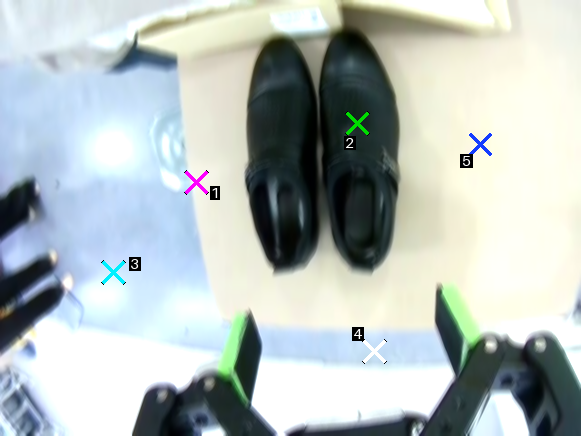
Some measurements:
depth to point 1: 0.46 m
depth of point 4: 1.58 m
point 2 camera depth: 0.33 m
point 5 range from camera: 0.36 m
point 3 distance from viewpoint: 1.77 m
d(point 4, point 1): 1.45 m
